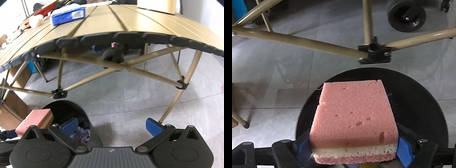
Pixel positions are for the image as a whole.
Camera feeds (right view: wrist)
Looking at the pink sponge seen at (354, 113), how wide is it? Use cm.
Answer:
6.7cm
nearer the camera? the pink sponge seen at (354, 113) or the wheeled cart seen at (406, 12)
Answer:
The pink sponge
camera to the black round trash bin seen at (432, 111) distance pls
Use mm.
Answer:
265mm
